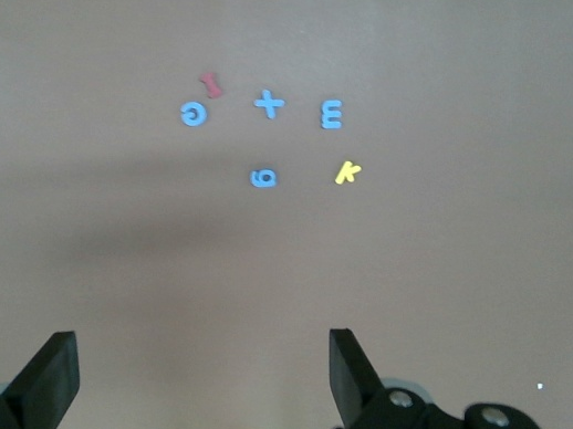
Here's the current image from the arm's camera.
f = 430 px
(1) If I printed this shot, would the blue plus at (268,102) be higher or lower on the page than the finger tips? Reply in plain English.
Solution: The blue plus at (268,102) is higher in the shot.
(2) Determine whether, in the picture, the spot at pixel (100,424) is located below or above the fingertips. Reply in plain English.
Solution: In the picture, the spot at pixel (100,424) is below the fingertips.
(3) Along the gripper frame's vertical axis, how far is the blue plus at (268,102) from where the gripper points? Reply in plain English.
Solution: To line the gripper up with the blue plus at (268,102) in its own frame, it must move 116mm up.
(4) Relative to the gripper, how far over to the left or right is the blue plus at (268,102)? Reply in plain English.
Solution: The lateral move that lines the hand up with the blue plus at (268,102) is 62mm to the right.
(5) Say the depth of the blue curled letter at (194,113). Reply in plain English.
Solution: The z-distance from the camera to the blue curled letter at (194,113) is 577mm.
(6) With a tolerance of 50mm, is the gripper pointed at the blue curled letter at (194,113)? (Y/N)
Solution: N
